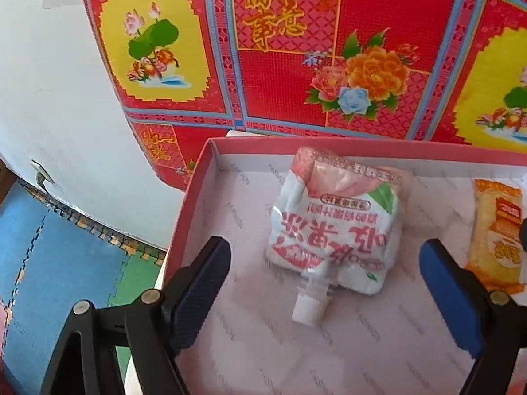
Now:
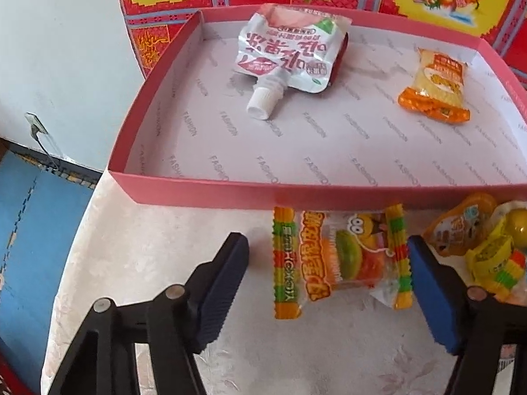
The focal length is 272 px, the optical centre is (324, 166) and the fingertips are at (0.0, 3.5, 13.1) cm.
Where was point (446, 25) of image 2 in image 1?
[505, 147]
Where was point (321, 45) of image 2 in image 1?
[380, 237]
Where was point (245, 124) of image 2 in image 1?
[291, 330]
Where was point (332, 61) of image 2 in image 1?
[393, 257]
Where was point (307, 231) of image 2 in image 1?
out of view
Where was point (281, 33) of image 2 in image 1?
[326, 208]
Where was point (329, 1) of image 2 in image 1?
[376, 121]
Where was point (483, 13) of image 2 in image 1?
out of view
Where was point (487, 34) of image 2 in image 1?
out of view
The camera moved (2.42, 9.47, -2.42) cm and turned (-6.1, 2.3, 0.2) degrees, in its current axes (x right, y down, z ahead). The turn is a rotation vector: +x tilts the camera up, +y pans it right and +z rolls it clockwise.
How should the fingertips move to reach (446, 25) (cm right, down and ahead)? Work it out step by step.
In image 1: (505, 147)
Lens distortion: too large to triangulate
Depth by eye ≈ 20.9 cm
Right of the camera ≈ 11.3 cm
Down from the camera ≈ -13.1 cm
From the fingertips = (right, down, depth) − fingertips = (11.3, -13.1, 20.9) − (0.0, 3.5, 13.1) = (11.3, -16.6, 7.8) cm
Between the fingers? no
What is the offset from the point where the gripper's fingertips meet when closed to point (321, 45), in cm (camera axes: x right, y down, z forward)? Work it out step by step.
In image 1: (380, 237)
Lens distortion: small
With the camera's turn undone = (380, 237) rotated by (6.1, -2.3, -0.2) degrees = (368, 206)
Disparity in y = 206 − 45 = 161 px
Pixels from centre = 206 − 166 = 40 px
Depth = (focal length × move down − pixels from centre × move ahead) ÷ disparity = (272 × 9.47 − 40 × (-2.42)) ÷ 161 = (2575.84 − (-96.8)) ÷ 161 = 2672.64 ÷ 161 = 16.6 cm
Right of the camera ≈ -0.2 cm
Down from the camera ≈ -7.9 cm
From the fingertips = (right, down, depth) − fingertips = (-0.2, -7.9, 16.6) − (0.0, 3.5, 13.1) = (-0.2, -11.4, 3.5) cm
Between the fingers? no
